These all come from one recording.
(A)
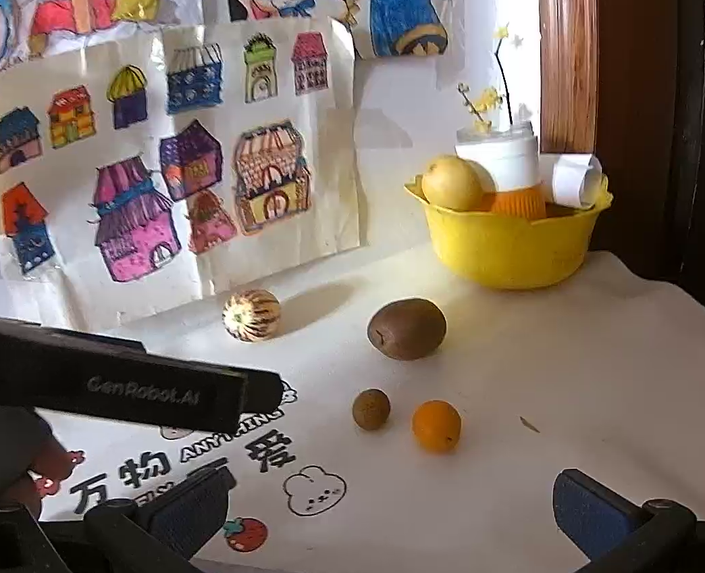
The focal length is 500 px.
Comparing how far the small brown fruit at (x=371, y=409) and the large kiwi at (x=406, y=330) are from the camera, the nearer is the small brown fruit.
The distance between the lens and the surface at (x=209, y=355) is 460 mm.
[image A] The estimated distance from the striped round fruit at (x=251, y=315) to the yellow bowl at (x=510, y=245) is 242 mm.
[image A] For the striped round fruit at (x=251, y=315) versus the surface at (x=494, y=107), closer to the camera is the striped round fruit at (x=251, y=315).
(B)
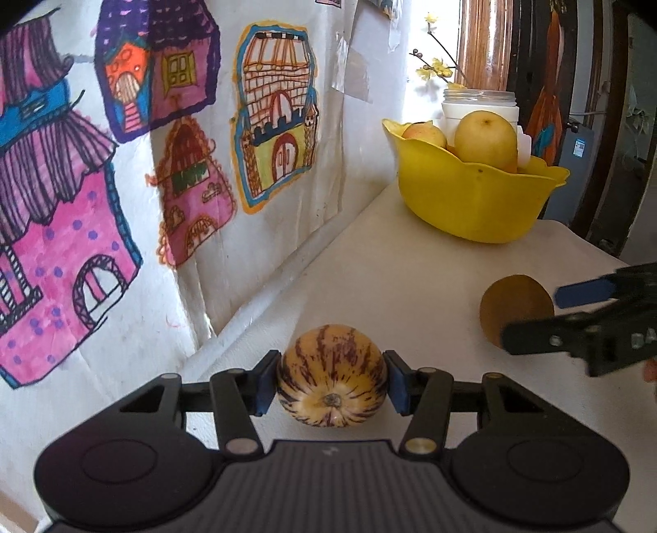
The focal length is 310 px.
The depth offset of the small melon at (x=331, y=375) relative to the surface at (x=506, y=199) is -113 mm.
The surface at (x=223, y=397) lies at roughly 84 mm from the camera.
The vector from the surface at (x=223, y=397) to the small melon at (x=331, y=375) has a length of 49 mm.
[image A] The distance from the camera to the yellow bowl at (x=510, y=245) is 448 mm.
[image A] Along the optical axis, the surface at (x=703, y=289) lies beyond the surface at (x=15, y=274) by 317 mm.
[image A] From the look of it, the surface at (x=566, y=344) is 414 mm from the camera.
